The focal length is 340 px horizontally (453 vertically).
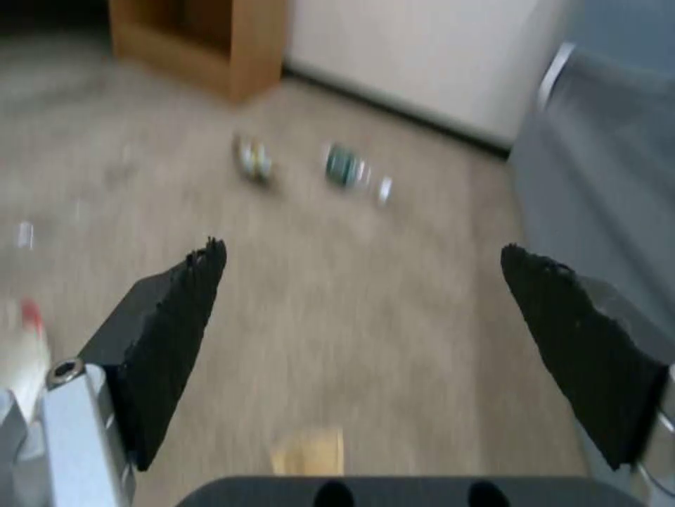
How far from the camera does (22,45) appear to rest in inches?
35.74

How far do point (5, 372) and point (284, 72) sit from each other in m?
1.13

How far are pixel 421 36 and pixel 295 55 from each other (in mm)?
453

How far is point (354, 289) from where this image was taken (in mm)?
559

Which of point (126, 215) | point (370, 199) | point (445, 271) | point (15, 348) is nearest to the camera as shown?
point (15, 348)

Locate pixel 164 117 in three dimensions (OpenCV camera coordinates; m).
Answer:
(-0.417, -0.246, 0.816)

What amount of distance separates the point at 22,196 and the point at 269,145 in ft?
1.56

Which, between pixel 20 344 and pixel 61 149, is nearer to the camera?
pixel 20 344

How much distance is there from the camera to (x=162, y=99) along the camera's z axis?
886 millimetres

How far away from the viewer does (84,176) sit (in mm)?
590

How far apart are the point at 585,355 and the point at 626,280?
392 millimetres

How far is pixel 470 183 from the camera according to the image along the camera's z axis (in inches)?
38.79

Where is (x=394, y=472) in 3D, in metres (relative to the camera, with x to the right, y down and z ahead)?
(0.061, 0.179, 0.374)

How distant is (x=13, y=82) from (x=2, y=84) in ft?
0.07

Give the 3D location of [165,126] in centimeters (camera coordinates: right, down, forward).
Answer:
(-40.1, -22.3, 78.8)

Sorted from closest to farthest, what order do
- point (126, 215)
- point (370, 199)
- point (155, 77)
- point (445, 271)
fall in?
point (126, 215)
point (445, 271)
point (370, 199)
point (155, 77)

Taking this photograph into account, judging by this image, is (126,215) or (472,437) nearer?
(472,437)

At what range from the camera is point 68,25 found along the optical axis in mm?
1108

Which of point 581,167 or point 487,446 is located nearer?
point 487,446

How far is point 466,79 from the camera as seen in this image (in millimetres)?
1126

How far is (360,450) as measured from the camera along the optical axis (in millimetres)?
379

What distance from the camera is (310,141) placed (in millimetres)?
925

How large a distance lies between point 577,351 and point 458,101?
119.1 centimetres
